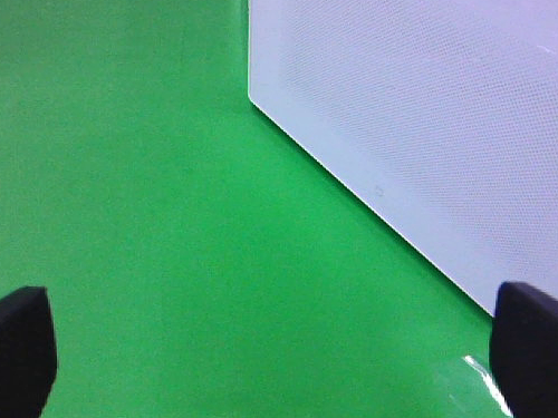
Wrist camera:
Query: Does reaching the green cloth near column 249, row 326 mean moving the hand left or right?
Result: left
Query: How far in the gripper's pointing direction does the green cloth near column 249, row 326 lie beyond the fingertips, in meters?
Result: 0.21 m
